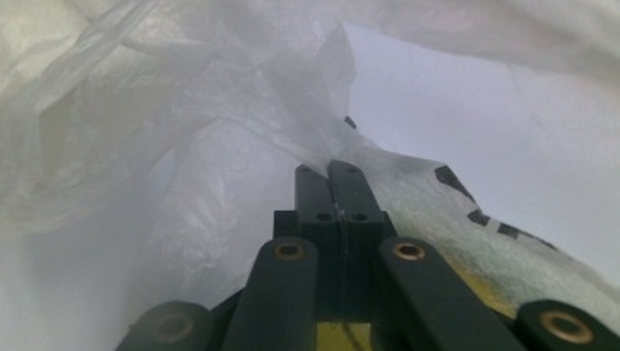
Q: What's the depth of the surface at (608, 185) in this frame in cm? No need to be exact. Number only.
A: 25
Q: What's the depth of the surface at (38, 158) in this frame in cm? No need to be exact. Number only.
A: 21
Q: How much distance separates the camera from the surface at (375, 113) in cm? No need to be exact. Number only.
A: 28
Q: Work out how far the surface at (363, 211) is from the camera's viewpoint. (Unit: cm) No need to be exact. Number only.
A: 8
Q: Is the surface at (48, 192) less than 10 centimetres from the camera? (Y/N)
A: N.
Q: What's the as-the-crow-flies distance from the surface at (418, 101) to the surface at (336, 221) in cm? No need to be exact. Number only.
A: 23
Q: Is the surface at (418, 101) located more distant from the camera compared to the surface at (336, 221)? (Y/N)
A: Y.
